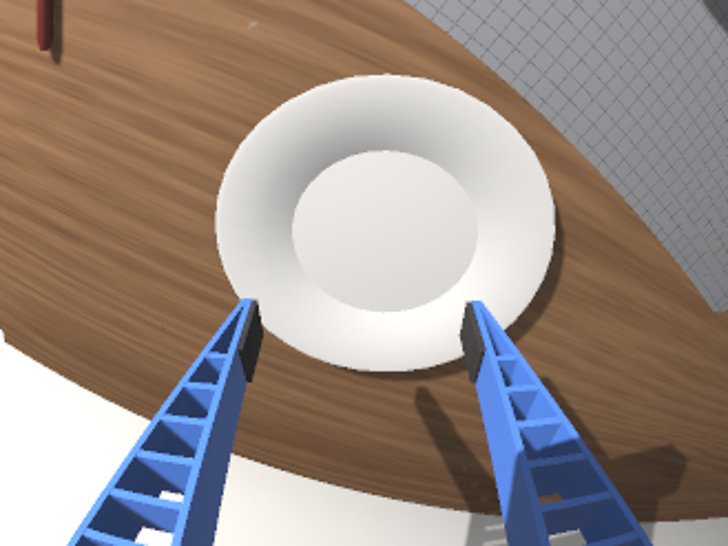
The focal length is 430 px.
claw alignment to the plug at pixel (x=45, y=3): left 5.9 in; up 4.5 in
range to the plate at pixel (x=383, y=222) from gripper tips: 2.7 in
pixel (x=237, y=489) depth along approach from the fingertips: 1.7 in
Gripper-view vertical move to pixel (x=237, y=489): down
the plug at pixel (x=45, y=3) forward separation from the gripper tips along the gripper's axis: 3.0 in
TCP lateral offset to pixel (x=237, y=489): left 4.0 in
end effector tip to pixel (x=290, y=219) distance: 3.1 in
